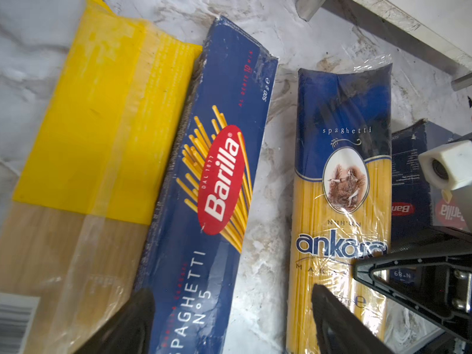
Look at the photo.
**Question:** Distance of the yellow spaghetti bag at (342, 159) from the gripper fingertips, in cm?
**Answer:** 16 cm.

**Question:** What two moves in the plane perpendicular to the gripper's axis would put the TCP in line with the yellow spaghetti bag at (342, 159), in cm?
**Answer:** Right: 10 cm / up: 2 cm.

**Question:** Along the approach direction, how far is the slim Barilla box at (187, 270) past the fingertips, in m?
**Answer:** 0.04 m.

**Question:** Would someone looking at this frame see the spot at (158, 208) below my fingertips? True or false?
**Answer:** False.

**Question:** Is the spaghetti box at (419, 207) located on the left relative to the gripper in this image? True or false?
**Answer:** False.

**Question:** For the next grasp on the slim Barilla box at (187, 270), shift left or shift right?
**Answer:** Left.

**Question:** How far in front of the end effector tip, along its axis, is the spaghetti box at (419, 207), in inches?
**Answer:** 5 in.

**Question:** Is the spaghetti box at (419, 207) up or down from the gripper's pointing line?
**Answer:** Down.

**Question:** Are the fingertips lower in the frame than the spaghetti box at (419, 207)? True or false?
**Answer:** True.

